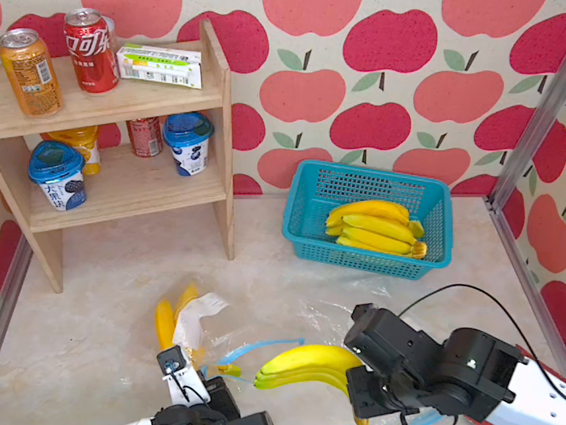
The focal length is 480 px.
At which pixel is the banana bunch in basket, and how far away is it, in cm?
(387, 227), 104.3 cm
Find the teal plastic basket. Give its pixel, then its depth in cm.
(368, 220), 104.5 cm
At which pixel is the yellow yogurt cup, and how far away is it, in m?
(84, 139), 0.906 m
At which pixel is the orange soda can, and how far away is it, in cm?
(27, 57), 66.8 cm
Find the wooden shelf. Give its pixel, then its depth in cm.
(127, 188), 97.4 cm
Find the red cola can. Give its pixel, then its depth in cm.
(94, 61), 74.7 cm
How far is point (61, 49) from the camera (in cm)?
72.4
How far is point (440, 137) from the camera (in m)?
1.14
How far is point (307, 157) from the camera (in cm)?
117.9
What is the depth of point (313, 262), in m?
1.09
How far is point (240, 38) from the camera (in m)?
0.97
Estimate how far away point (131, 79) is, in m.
0.81
